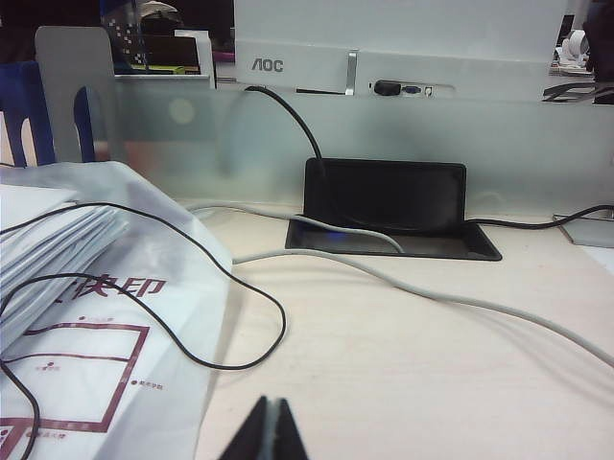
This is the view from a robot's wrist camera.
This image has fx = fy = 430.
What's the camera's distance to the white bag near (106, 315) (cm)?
It's 34.9 cm away.

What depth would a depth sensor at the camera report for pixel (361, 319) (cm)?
Somewhere near 40.7 cm.

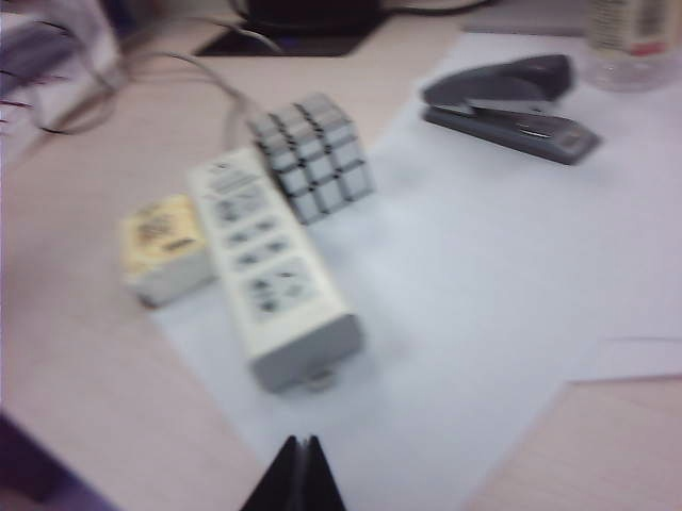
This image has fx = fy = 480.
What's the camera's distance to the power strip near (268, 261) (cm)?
It's 26.2 cm away.

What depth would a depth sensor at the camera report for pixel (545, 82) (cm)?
Somewhere near 29.6 cm.

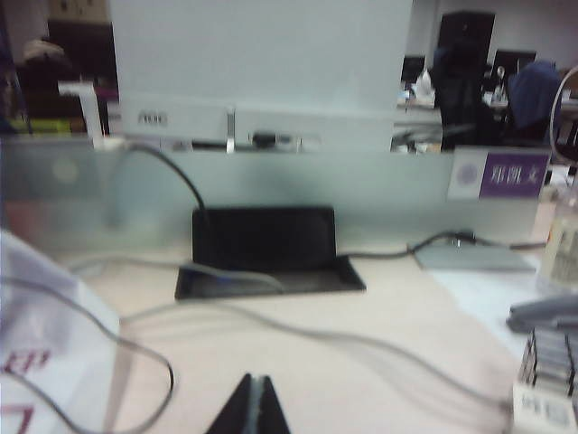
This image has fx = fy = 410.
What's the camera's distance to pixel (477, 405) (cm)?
It's 38.8 cm away.

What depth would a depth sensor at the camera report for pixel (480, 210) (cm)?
Somewhere near 73.8 cm.

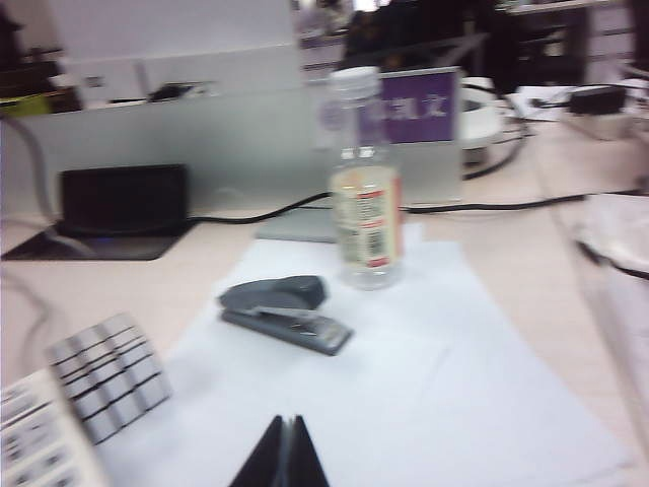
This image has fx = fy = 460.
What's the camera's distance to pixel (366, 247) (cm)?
It's 42.9 cm away.

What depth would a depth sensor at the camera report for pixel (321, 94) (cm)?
Somewhere near 57.5 cm.

